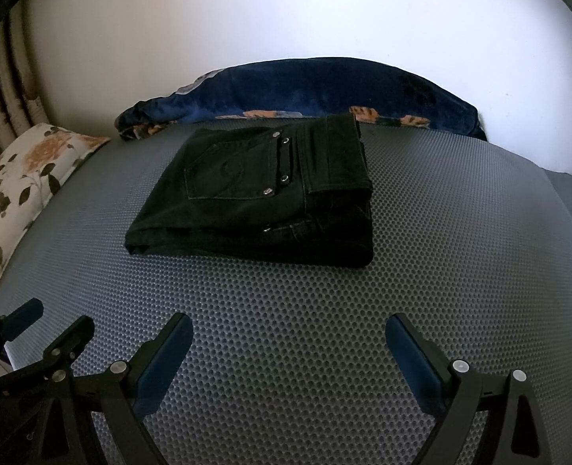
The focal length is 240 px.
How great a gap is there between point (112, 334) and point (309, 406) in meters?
0.194

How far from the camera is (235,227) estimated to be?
0.709ft

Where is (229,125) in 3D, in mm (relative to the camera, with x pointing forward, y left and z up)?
(439, 109, 209)

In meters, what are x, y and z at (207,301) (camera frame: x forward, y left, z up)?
(0.201, 0.069, -0.060)

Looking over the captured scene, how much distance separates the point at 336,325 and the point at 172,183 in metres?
0.254

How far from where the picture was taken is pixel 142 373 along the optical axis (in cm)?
6.1

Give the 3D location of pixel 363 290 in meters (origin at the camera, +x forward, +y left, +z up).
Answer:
(0.196, -0.066, -0.049)

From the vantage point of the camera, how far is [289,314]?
18.8cm

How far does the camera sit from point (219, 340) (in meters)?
0.175

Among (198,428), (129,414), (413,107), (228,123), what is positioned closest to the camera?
(129,414)

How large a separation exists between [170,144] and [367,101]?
0.380 metres

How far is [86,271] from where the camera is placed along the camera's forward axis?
23.8 cm

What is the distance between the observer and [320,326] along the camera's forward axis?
0.179 m

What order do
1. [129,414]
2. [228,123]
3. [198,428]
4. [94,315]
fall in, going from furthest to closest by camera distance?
[228,123] > [94,315] > [198,428] > [129,414]

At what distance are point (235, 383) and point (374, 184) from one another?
261 mm

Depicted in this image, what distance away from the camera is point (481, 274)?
186 millimetres

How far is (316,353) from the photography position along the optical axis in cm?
16.5

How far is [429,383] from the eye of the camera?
62 mm

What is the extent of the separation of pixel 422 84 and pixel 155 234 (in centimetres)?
48.8

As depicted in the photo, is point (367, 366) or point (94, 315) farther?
point (94, 315)

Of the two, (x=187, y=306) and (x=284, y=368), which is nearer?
(x=284, y=368)

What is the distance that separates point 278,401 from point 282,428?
2.1cm

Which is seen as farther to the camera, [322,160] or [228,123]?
[228,123]
